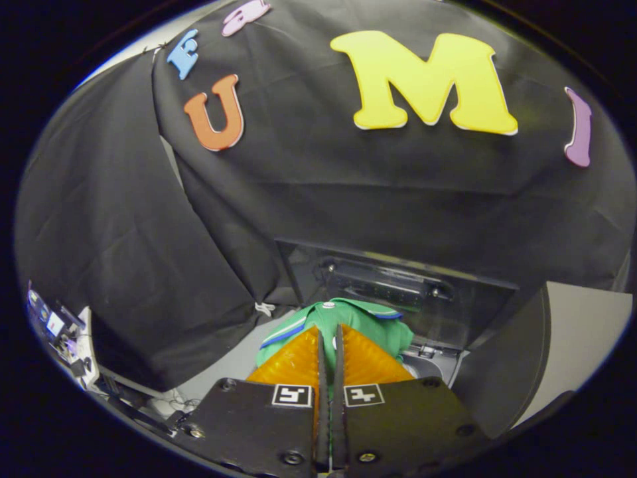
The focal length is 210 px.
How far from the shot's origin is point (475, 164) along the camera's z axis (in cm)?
34.9

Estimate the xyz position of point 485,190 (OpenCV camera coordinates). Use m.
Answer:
(0.392, -0.134, 0.378)

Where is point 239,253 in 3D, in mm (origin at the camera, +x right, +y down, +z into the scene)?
(-411, 88, 1061)

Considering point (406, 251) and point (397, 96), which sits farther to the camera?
point (406, 251)

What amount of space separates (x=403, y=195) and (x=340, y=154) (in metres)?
0.197

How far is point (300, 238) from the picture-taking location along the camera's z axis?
32.04 inches

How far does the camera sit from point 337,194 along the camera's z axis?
0.594 m

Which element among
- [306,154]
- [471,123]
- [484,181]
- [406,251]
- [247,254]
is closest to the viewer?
[471,123]

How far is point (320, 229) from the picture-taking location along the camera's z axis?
73.5 centimetres

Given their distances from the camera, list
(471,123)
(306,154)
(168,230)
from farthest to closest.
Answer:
1. (168,230)
2. (306,154)
3. (471,123)

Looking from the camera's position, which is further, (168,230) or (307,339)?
(168,230)

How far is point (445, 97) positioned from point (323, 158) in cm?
35.7

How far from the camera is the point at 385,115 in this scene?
1.200ft

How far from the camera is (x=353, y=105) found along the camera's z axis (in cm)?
37.9

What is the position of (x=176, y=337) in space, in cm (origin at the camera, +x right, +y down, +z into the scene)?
(-91.1, 69.7, 96.5)

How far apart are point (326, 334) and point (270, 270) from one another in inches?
41.62

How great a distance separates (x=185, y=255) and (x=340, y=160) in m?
0.859

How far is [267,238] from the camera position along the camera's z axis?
915 millimetres

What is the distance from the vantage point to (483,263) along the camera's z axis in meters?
0.519

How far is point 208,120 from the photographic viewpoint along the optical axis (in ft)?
1.847

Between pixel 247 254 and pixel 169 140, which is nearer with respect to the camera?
pixel 169 140

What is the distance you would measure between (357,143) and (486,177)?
32.2 cm

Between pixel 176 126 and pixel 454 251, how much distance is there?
1181 millimetres
